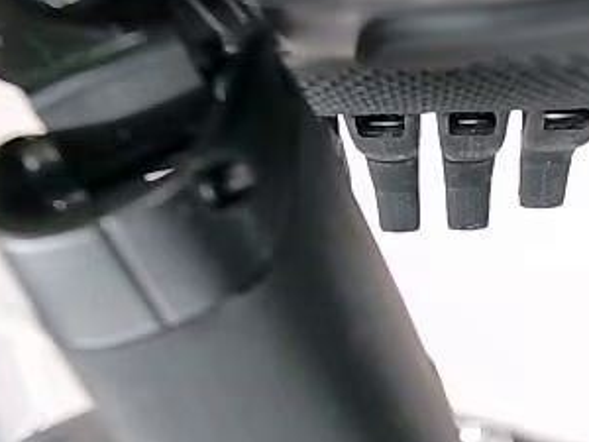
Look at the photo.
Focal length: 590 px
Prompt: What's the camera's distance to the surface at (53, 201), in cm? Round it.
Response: I'd say 6cm.

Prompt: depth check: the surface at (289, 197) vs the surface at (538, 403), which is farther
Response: The surface at (538, 403) is farther.

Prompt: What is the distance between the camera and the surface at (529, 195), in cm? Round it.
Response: Roughly 16cm from the viewpoint.

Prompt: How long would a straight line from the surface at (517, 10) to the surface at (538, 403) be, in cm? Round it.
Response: Roughly 78cm in a straight line.

